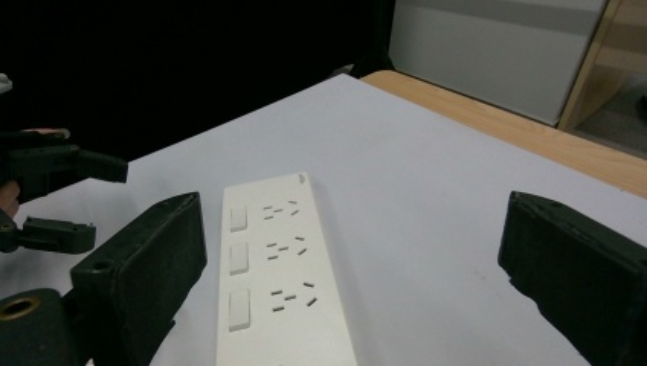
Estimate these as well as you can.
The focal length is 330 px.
**Question:** which one is more distant point (x=319, y=118) or point (x=551, y=73)
**Answer:** point (x=551, y=73)

**Question:** which one is more distant point (x=617, y=72) or point (x=70, y=170)
**Answer:** point (x=617, y=72)

**Question:** which one is more distant point (x=608, y=41) or point (x=603, y=208)
**Answer:** point (x=608, y=41)

